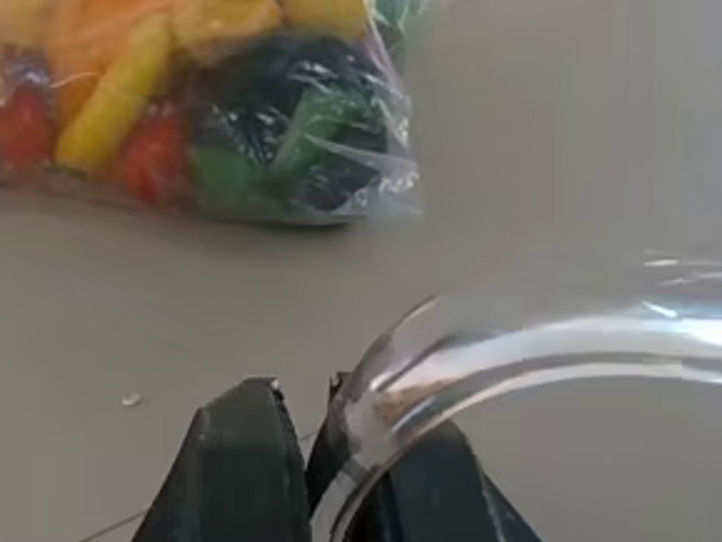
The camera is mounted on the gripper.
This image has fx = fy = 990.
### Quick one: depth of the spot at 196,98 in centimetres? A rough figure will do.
29cm.

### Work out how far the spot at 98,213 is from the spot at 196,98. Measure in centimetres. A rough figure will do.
5cm.

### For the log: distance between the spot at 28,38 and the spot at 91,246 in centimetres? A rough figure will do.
8cm.

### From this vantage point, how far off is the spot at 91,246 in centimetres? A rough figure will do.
30cm.

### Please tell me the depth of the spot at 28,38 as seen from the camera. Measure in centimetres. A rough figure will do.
32cm.

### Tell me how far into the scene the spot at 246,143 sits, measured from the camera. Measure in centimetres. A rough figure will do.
28cm.

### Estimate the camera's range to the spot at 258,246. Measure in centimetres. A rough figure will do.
30cm.

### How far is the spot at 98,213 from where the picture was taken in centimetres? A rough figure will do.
32cm.

